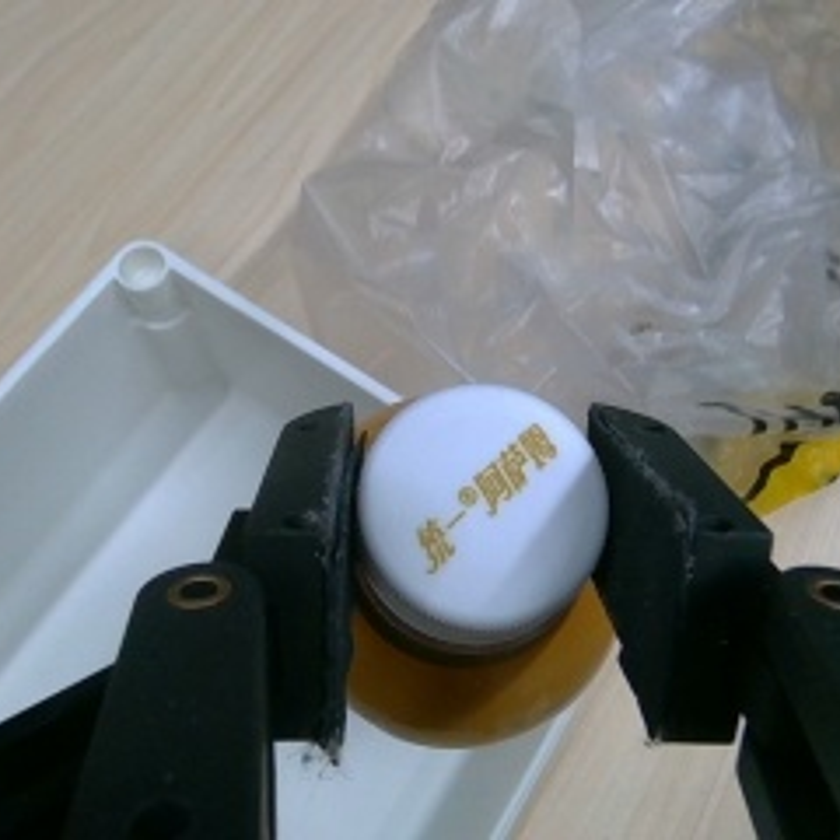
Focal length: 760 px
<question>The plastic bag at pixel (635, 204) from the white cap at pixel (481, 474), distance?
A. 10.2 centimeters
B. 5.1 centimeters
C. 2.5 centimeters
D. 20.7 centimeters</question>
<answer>D</answer>
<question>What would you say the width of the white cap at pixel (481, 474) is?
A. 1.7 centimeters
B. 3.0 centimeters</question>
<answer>B</answer>
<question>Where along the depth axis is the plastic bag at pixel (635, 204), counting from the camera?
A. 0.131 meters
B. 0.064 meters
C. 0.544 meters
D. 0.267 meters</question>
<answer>D</answer>
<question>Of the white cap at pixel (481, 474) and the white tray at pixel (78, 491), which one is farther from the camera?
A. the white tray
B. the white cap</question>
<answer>A</answer>
